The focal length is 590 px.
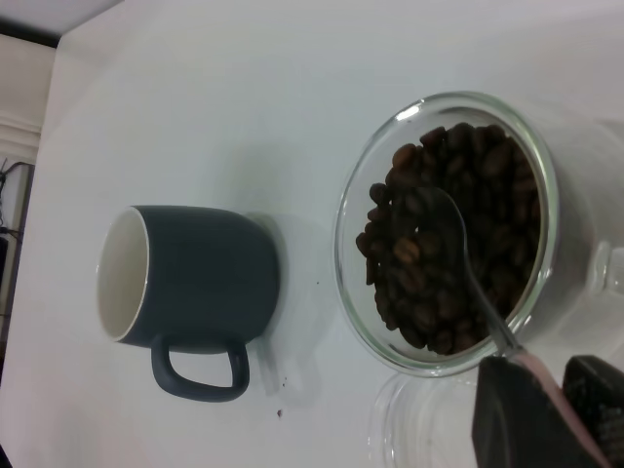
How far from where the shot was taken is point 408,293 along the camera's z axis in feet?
0.65

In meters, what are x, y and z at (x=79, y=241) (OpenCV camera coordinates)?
(-0.260, 0.002, 0.683)

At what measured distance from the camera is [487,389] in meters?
0.12

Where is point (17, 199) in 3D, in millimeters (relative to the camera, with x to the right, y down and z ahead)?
(-619, -85, 1280)

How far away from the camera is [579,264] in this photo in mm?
223

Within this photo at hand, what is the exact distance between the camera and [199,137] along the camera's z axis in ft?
1.58

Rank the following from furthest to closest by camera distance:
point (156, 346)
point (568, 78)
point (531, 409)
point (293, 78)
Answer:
point (293, 78) → point (156, 346) → point (568, 78) → point (531, 409)

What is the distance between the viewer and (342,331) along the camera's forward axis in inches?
12.68

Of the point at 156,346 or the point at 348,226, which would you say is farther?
the point at 156,346

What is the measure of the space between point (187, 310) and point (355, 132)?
13.6 cm

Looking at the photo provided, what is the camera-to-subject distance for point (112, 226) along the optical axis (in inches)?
14.23

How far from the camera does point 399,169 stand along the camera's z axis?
0.696ft

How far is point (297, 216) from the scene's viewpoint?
0.37 m

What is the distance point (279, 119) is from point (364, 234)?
0.20m

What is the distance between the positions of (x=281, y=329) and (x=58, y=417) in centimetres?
42.1

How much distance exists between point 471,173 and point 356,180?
48mm

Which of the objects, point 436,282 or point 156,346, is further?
point 156,346

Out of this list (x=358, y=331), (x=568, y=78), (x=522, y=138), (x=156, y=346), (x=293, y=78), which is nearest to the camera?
(x=522, y=138)

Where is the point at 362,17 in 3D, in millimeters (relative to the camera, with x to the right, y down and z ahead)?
(32, -128, 343)

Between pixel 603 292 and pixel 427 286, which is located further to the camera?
pixel 603 292

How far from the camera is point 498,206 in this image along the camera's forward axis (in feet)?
0.60

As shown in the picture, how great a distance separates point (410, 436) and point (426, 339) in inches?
4.09

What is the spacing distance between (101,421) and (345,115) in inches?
15.67
